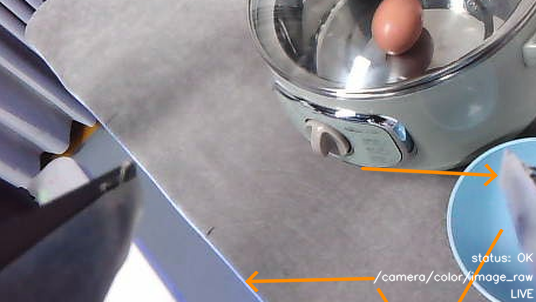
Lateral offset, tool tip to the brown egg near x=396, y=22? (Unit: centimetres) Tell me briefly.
Something like 5.7 cm to the right.

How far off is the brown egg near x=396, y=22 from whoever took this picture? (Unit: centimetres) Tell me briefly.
Depth: 42.8 cm.

